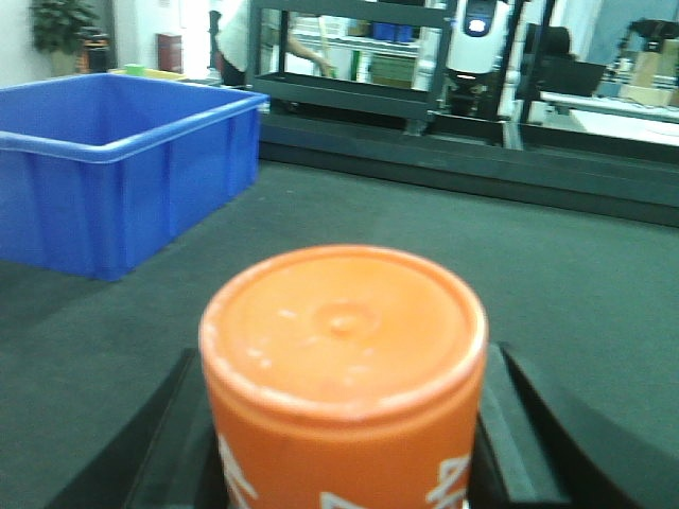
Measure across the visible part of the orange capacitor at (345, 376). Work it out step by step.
Real span ≈ 4.0 cm
Edges: (205, 376), (483, 376)
Span in the image = 483 - 205 = 278 px
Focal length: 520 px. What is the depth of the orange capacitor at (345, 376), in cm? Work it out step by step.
Distance = focal length · real span / span in the image = 520 · 4.0 / 278 = 7.5 cm
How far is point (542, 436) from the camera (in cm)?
8.3
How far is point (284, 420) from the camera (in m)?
0.067
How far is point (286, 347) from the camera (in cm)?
7.6
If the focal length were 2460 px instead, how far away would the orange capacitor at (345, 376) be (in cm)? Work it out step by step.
Distance = focal length · real span / span in the image = 2460 · 4.0 / 278 = 35.4 cm
